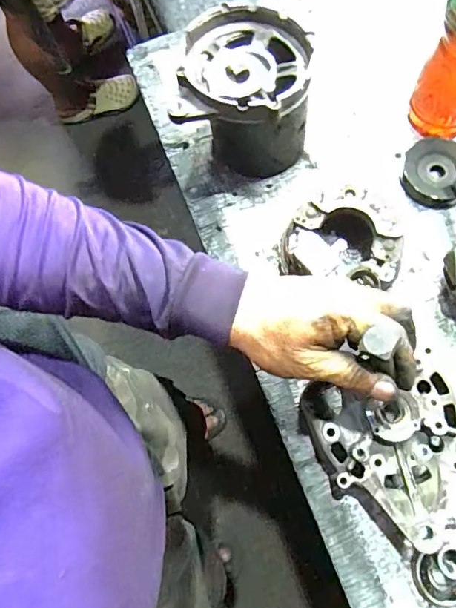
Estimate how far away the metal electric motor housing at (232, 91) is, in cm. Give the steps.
Endpoints: (241, 4), (243, 176)
Real size ≈ 19.0 cm
Size in the image = √((243 − 241)² + (176 − 4)²) = 172 px
Focal length ≈ 470 px
Distance = focal length × real size / size in the image = 470 × 19.0 / 172 = 51.9 cm
